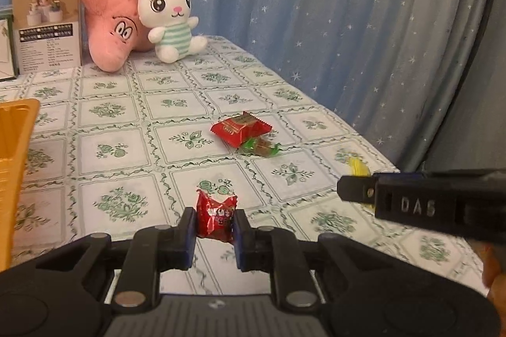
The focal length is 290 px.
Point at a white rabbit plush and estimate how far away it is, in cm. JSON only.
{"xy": [163, 6], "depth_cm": 50.8}
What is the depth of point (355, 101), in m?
1.087
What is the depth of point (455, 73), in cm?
87.2
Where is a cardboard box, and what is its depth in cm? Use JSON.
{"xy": [46, 3], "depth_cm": 42.9}
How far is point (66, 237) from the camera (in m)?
0.233
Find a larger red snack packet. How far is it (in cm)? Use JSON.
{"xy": [235, 130], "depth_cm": 36.5}
